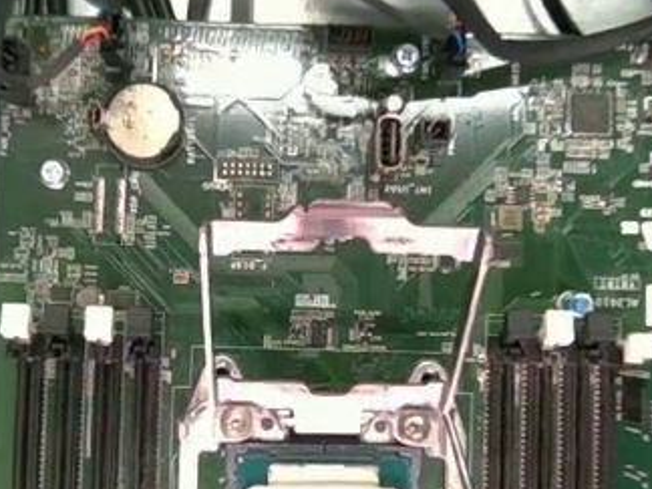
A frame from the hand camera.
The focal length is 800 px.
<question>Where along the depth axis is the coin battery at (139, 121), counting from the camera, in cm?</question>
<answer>around 21.2 centimetres</answer>
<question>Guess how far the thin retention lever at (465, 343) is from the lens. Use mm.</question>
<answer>around 214 millimetres</answer>
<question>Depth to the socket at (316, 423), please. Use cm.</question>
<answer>around 20.6 centimetres</answer>
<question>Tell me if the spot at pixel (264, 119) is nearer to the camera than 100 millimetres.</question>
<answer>no</answer>
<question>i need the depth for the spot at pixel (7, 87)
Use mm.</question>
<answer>around 205 millimetres</answer>
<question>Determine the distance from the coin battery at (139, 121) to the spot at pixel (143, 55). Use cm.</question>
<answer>around 2.1 centimetres</answer>
